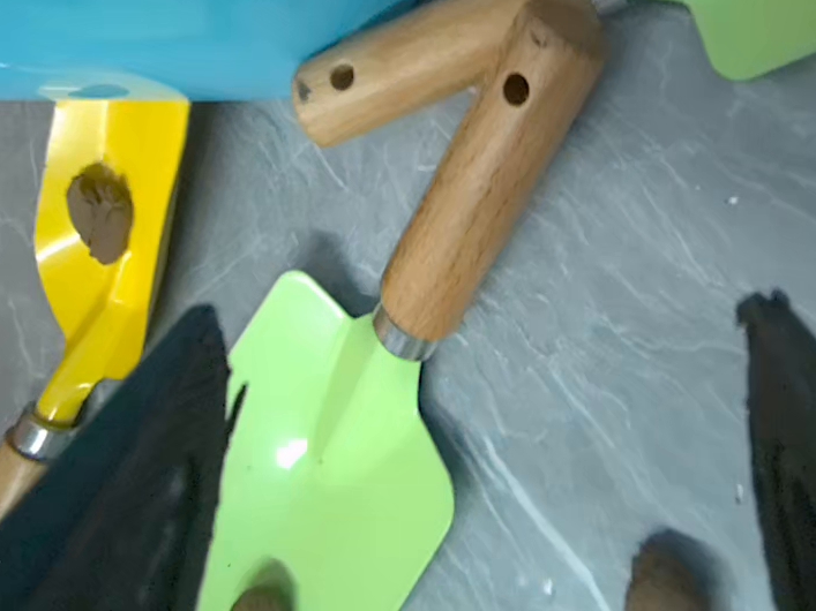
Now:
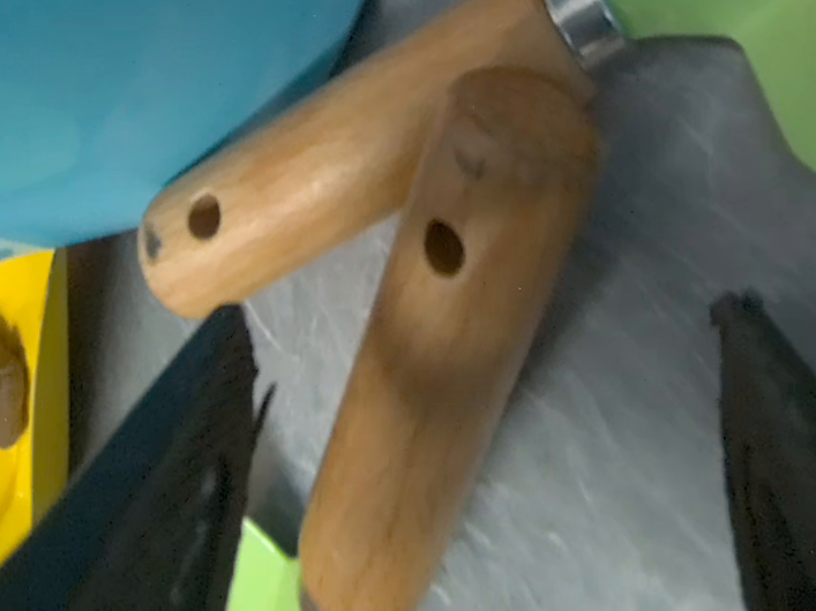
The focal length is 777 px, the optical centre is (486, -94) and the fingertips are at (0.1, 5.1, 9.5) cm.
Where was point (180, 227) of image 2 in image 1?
[324, 81]
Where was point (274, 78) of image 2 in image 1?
[370, 6]
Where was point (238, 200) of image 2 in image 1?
[367, 67]
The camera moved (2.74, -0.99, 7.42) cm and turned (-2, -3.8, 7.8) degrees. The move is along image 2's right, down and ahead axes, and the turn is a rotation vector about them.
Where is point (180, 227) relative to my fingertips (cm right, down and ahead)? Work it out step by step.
Same point in image 1: (324, 81)
Lens distortion: small
Corrected for the turn = (324, 81) rotated by (2, 3.8, -7.8) degrees = (401, 68)
Shift in x = 401 − 180 = 221 px
Pixels from centre = 401 − 486 = -85 px
Depth = (focal length × move right − pixels from centre × move ahead) / shift = (777 × 2.74 − (-85) × 7.42) / 221 = (2128.98 − (-630.7)) / 221 = 2759.68 / 221 = 12.5 cm
Right of the camera ≈ -4.9 cm
Down from the camera ≈ 4.8 cm
Offset = (right, down, depth) − fingertips = (-4.9, 4.8, 12.5) − (0.1, 5.1, 9.5) = (-5.0, -0.3, 3.0) cm
Would the fingertips close on that exact spot? no
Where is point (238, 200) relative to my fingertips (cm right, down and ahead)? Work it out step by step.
Same point in image 1: (367, 67)
Lens distortion: small
Corrected for the turn = (367, 67) rotated by (2, 3.8, -7.8) degrees = (440, 49)
Shift in x = 440 − 238 = 202 px
Pixels from centre = 440 − 486 = -46 px
Depth = (focal length × move right − pixels from centre × move ahead) / shift = (777 × 2.74 − (-46) × 7.42) / 202 = (2128.98 − (-341.32)) / 202 = 2470.3 / 202 = 12.2 cm
Right of the camera ≈ -3.9 cm
Down from the camera ≈ 4.3 cm
Offset = (right, down, depth) − fingertips = (-3.9, 4.3, 12.2) − (0.1, 5.1, 9.5) = (-4.0, -0.8, 2.7) cm
Would the fingertips close on that exact spot? no
